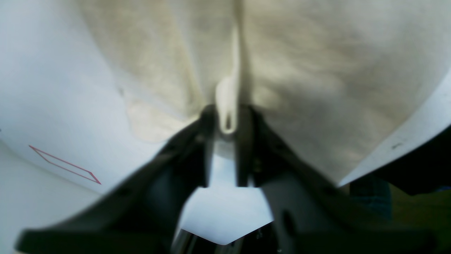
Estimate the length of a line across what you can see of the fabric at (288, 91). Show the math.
Real span ≈ 18.4 cm
Edges: (121, 91), (431, 91)
Span in pixels = 431 − 121 = 310 px
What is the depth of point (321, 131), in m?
0.12
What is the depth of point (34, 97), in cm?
21.2
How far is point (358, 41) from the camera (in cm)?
7.5
